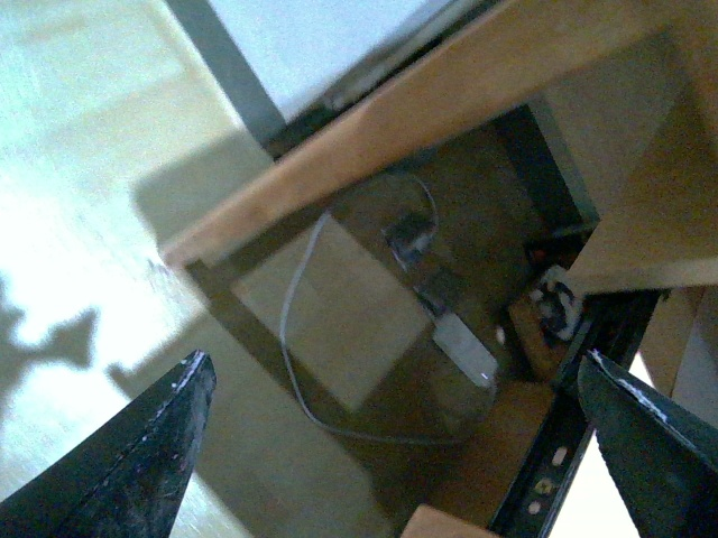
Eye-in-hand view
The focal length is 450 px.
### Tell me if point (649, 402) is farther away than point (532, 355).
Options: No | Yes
No

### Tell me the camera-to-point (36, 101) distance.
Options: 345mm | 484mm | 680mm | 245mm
680mm

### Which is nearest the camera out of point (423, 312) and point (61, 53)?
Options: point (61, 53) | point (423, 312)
point (61, 53)

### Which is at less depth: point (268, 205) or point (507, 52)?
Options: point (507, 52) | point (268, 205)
point (507, 52)

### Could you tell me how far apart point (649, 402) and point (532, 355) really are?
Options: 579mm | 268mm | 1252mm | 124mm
1252mm

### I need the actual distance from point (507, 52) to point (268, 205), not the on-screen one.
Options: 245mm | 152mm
245mm

